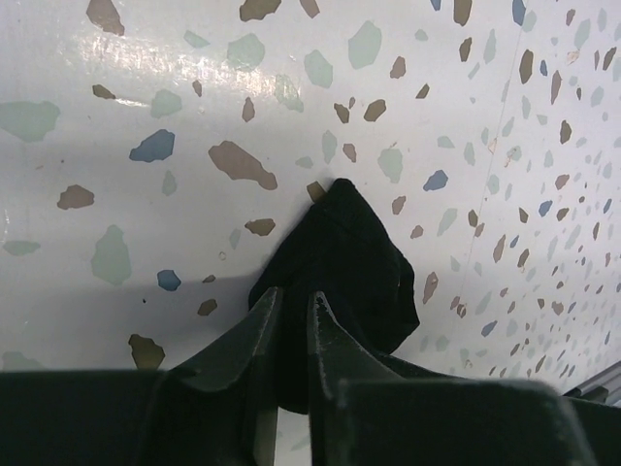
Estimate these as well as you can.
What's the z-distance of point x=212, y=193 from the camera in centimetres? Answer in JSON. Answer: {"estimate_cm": 14.3}
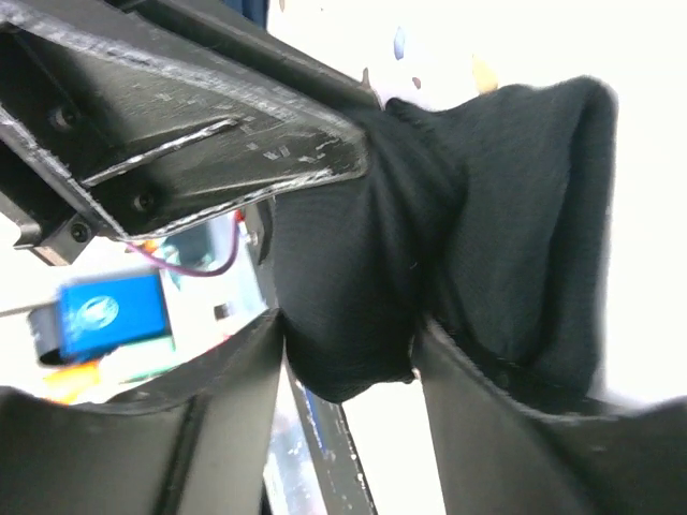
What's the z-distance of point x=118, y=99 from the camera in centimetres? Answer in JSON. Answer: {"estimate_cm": 10.7}
